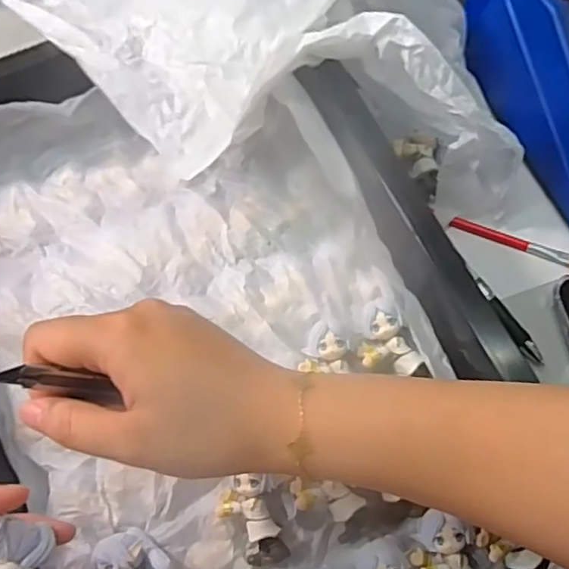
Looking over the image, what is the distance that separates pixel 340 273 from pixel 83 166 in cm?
20.2

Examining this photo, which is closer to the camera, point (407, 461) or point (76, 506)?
point (407, 461)

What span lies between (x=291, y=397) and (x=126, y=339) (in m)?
0.06

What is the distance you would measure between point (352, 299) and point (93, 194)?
0.649 ft

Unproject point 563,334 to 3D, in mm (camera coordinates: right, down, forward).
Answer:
(189, 35, 387)

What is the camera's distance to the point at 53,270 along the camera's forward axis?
41.3 centimetres

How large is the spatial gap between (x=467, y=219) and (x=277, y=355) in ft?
0.58

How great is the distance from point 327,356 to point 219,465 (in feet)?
0.46

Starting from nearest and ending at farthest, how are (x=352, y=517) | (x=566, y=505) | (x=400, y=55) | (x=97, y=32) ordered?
1. (x=566, y=505)
2. (x=352, y=517)
3. (x=400, y=55)
4. (x=97, y=32)

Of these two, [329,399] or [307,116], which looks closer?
[329,399]

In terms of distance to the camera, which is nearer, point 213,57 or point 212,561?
point 212,561

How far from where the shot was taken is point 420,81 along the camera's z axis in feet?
1.18

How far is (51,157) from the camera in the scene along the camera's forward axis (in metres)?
0.46

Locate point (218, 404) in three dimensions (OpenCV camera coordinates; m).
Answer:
(-0.024, 0.046, 0.220)

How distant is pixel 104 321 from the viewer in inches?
8.98

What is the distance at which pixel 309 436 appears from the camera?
8.71 inches

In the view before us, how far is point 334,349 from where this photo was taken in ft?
1.14

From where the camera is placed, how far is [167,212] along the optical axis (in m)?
0.43

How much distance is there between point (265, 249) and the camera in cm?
41.3

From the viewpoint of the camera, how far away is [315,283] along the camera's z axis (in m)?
0.40

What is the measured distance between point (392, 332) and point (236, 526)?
145 millimetres

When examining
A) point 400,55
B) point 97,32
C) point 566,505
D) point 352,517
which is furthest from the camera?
point 97,32

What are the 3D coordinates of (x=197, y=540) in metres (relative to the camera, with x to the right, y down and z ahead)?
(-0.050, 0.148, 0.325)
